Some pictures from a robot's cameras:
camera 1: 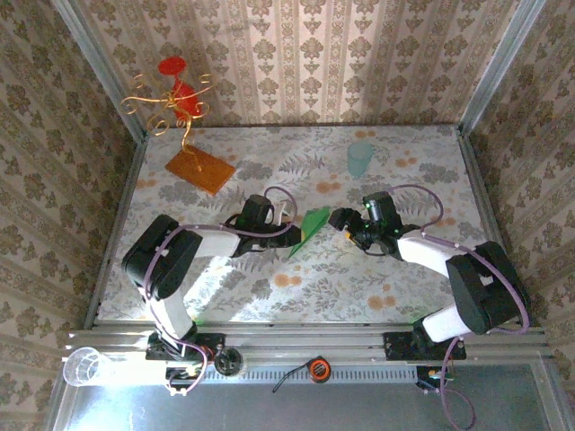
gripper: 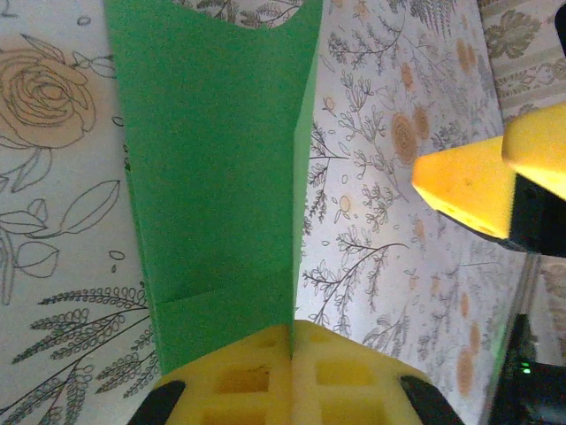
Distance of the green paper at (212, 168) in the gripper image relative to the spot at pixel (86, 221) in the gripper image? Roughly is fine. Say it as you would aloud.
Five centimetres

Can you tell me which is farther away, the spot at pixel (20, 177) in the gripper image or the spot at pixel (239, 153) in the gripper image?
The spot at pixel (239, 153) in the gripper image

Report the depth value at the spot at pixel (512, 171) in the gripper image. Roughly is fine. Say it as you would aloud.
Eighteen centimetres

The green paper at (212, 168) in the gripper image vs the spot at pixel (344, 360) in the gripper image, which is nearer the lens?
The spot at pixel (344, 360) in the gripper image

